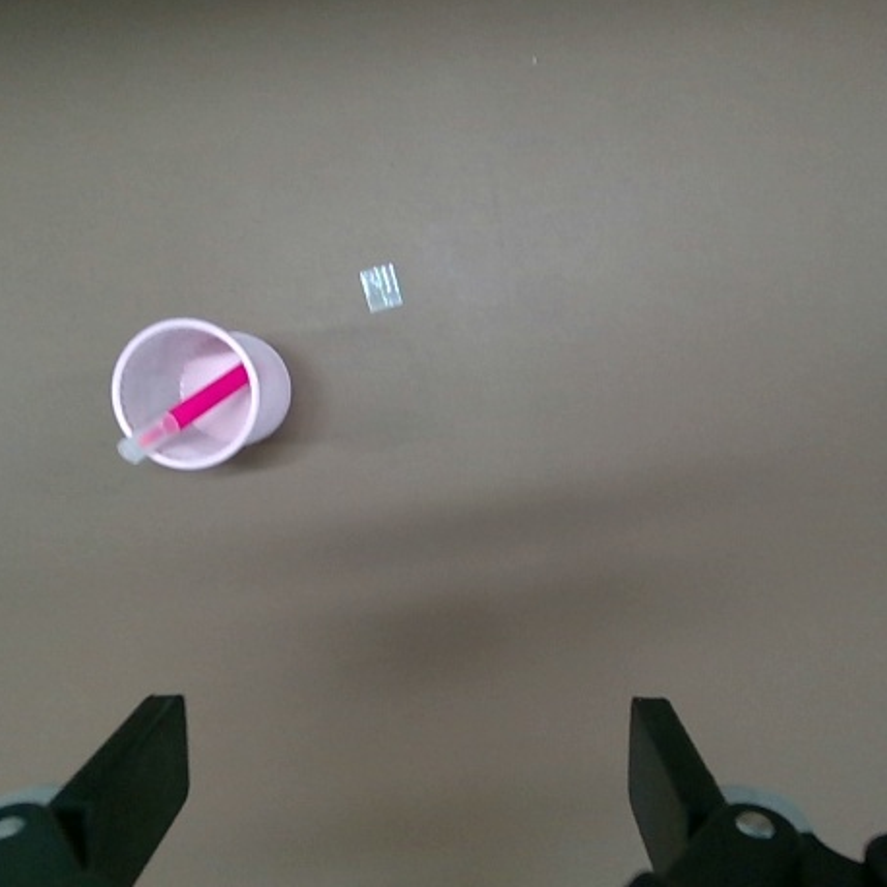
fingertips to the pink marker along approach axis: 0.287 m
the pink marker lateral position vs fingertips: left: 0.177 m
